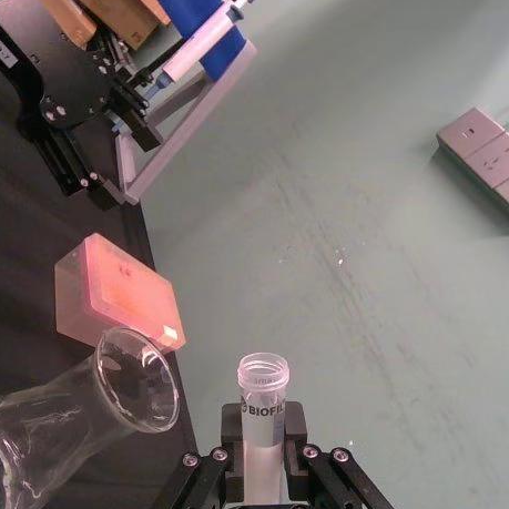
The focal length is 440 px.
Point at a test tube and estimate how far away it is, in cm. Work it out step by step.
Pixel: (262, 467)
Edges: (243, 428), (283, 428)
Span in pixels = 283 - 243 = 40 px
Real span ≈ 1.3 cm
Depth = focal length · real span / span in pixels = 440 · 1.3 / 40 = 14.3 cm
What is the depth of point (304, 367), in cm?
80.7
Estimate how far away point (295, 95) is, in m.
1.115
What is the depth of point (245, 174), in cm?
108.7
